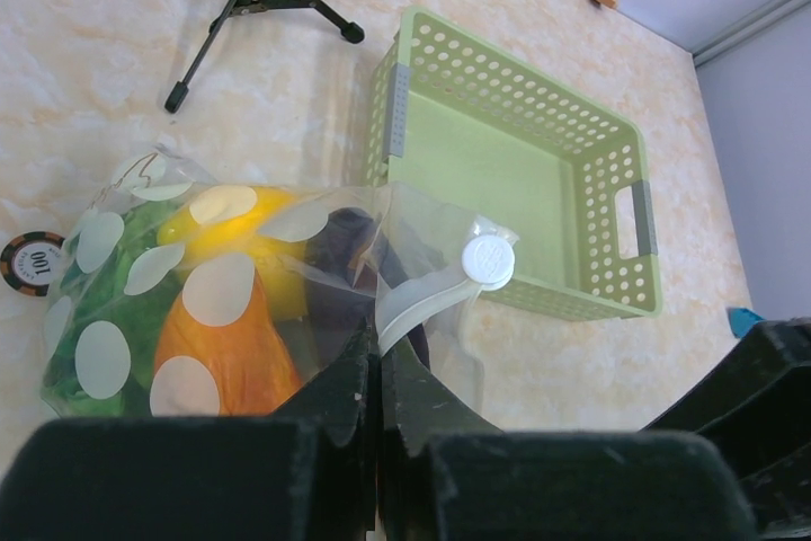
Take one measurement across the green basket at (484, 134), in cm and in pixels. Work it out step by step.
True size ≈ 30.1 cm
Edge pixels: (371, 107), (657, 263)
Size in the image = √((657 − 371)² + (263 − 107)²) = 326 px
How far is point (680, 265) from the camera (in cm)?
64.0
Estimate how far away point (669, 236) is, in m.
0.642
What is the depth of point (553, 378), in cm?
47.3
